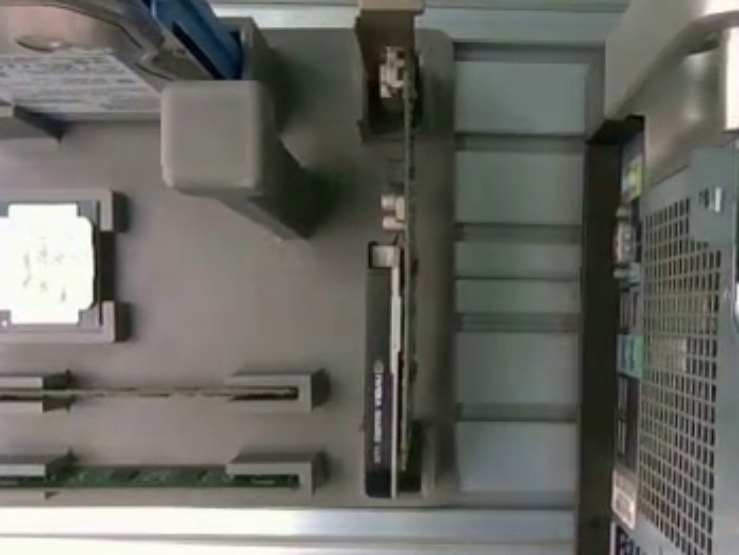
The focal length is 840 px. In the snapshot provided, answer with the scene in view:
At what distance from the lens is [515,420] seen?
0.36m

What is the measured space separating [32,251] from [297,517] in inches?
6.28

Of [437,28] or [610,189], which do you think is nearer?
[610,189]

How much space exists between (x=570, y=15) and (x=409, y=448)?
204 mm

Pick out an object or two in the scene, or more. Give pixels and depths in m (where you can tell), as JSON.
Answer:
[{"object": "processor", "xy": [45, 270], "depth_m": 0.361}, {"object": "ram", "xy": [142, 471], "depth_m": 0.361}, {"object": "case", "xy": [706, 253]}, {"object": "card", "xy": [388, 314], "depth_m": 0.290}, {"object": "holder", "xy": [197, 306], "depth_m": 0.368}]

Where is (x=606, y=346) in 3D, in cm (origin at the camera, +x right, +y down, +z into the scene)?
(10.0, 2.9, 34.4)

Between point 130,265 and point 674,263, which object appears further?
point 130,265

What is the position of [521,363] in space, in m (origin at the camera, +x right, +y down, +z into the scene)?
(0.068, 0.038, 0.364)

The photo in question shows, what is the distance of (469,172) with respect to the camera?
0.37 meters

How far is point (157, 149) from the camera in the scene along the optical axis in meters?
0.37

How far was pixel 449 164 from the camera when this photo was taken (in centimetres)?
36.7

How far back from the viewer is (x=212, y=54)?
30.8 cm

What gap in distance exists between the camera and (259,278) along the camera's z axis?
0.37 meters

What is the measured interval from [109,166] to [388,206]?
0.14 metres

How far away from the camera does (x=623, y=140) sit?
13.28 inches

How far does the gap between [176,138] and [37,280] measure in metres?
0.16

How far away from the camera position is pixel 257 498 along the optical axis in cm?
36.1

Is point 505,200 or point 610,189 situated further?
point 505,200
